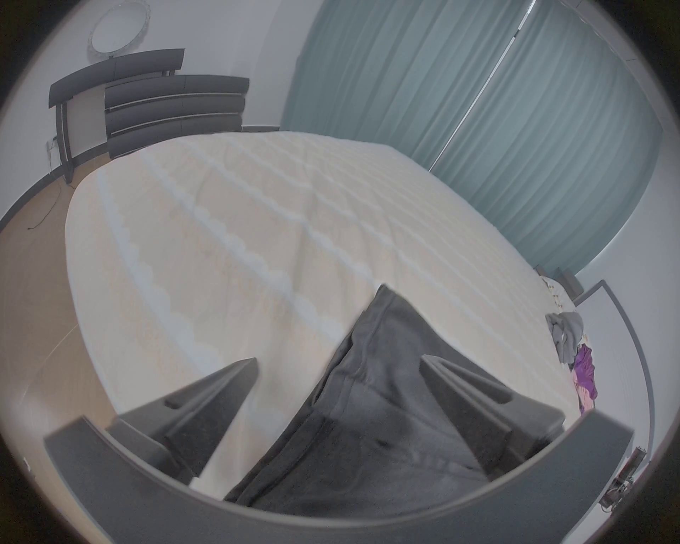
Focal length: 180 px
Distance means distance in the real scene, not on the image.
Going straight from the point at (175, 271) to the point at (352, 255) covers 0.169 m.
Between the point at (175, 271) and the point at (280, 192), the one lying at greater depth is the point at (280, 192).
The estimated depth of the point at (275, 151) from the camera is 0.311 m.
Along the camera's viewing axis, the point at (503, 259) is 0.533 m out.
